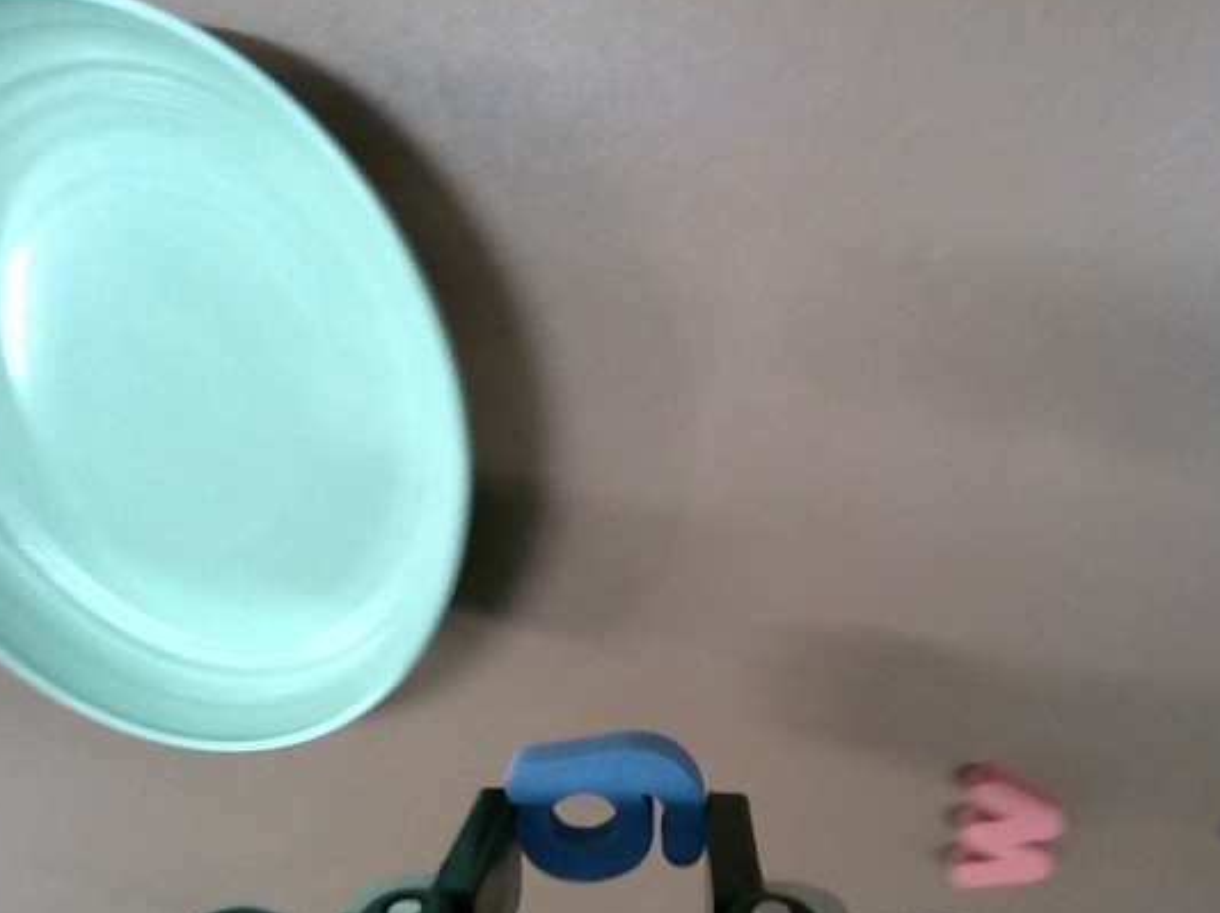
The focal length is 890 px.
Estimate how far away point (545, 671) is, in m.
0.258
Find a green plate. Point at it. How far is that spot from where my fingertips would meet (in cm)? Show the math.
Where the fingertips would meet: pixel (610, 867), depth: about 16.4 cm
Green plate: pixel (197, 458), depth: about 25.5 cm
Ahead = object depth - fingertip depth = 25.5 - 16.4 = 9.1 cm
Right of the fingertips: about -12.5 cm
Down from the fingertips: about -8.3 cm
Straight-line distance = sqrt(ahead^2 + right^2 + down^2) = sqrt(9.1^2 + (-12.5)^2 + (-8.3)^2) = 17.5 cm
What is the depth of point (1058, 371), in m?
0.199
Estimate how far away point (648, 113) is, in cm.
19.8
